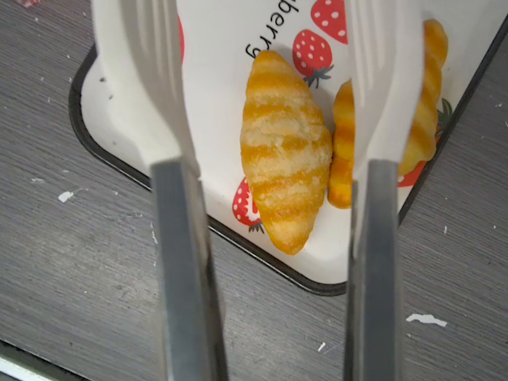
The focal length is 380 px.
Query: open gripper how much for the croissant @ (286,149), in m? Just the number.
Result: 0.064
